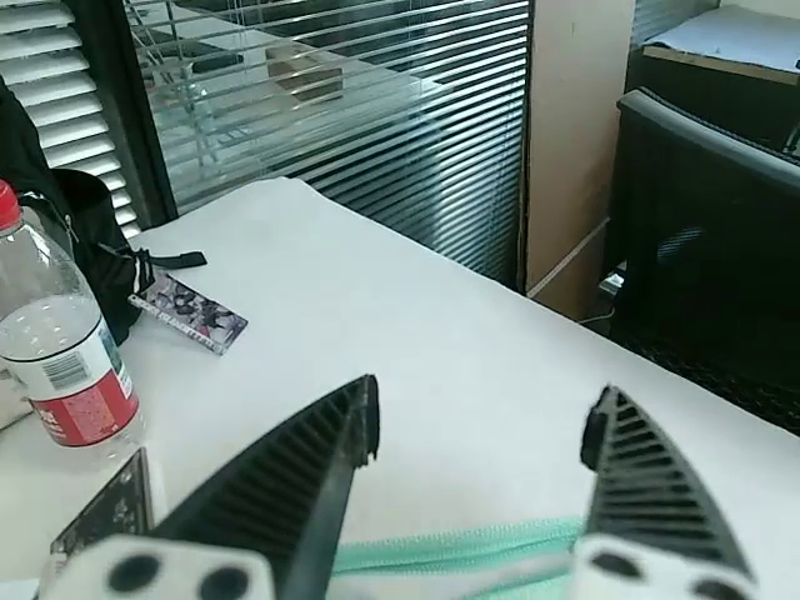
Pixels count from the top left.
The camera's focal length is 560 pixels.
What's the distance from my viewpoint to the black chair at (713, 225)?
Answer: 21.3 inches.
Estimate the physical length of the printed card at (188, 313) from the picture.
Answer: 3.7 inches.
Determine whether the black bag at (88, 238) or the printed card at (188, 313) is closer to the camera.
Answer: The black bag.
